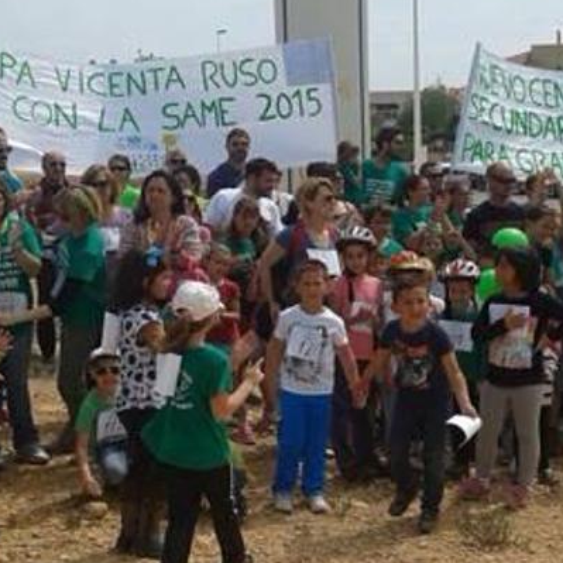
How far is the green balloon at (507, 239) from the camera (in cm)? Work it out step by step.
Edges: (490, 240), (528, 238)
Real size ≈ 23.4 cm
Apparent size = √((528 − 490)² + (240 − 238)²) = 38 px
Focal length ≈ 1360 px
Distance from the camera = focal length × real size / apparent size = 1360 × 23.4 / 38 = 837.5 cm
